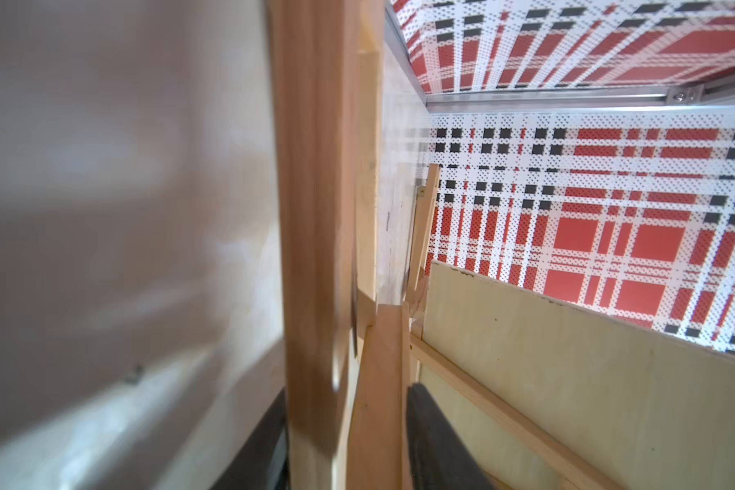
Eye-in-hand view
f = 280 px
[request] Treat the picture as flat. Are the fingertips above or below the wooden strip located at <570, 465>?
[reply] Above
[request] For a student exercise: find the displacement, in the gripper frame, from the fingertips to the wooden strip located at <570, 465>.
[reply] Right 20.3 centimeters, then down 20.1 centimeters, then forward 7.9 centimeters
